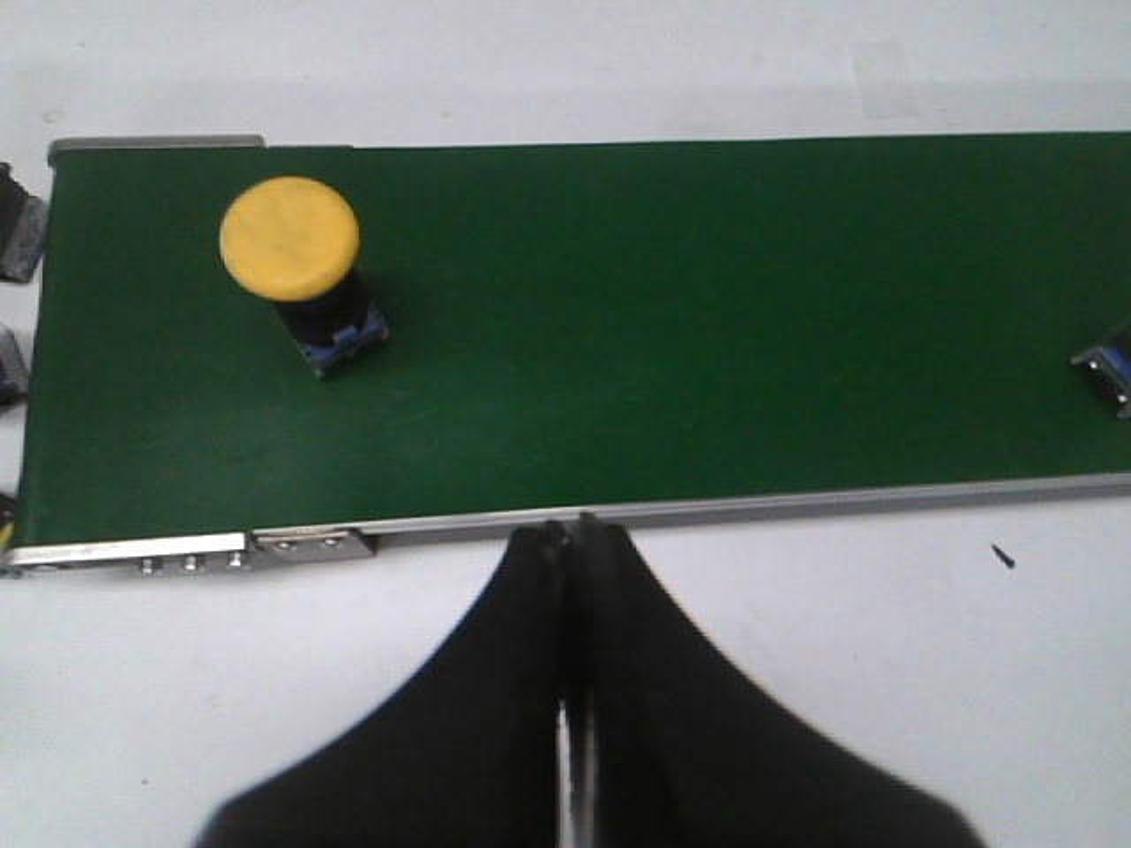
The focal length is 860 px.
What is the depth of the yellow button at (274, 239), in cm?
22.9
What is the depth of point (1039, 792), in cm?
35.7
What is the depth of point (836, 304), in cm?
33.7
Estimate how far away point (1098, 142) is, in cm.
36.9
